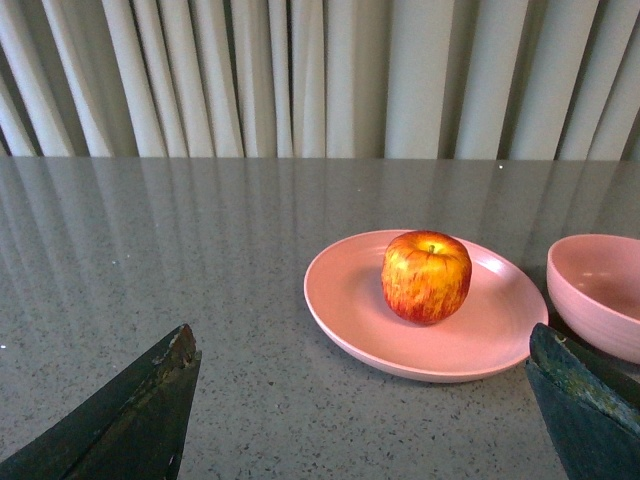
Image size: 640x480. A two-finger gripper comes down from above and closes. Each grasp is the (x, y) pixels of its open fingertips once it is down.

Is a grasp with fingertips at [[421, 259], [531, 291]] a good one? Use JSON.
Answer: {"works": false, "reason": "finger_hits_object"}

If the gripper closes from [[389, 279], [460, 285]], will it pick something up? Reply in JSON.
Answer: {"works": false, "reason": "too_narrow"}

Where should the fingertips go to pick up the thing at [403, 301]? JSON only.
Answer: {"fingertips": [[369, 270], [483, 290]]}

